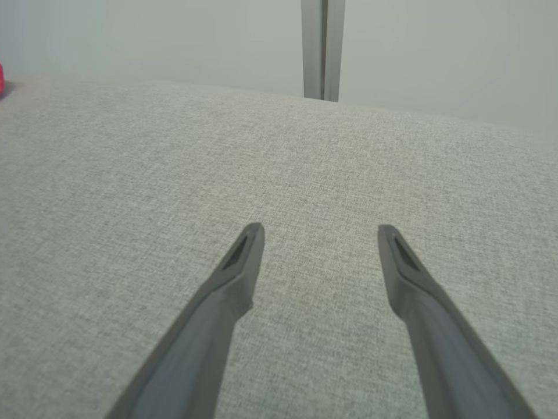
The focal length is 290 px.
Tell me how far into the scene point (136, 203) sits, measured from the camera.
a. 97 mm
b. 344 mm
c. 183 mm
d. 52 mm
c.
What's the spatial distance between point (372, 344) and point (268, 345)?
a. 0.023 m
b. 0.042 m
b.
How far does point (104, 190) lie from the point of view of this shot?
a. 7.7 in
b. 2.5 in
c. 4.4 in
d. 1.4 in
a.
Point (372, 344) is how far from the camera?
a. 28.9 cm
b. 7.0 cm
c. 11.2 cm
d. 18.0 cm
c.
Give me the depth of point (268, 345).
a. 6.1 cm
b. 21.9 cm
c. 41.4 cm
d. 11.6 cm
d.
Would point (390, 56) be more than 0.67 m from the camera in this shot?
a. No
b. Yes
a.
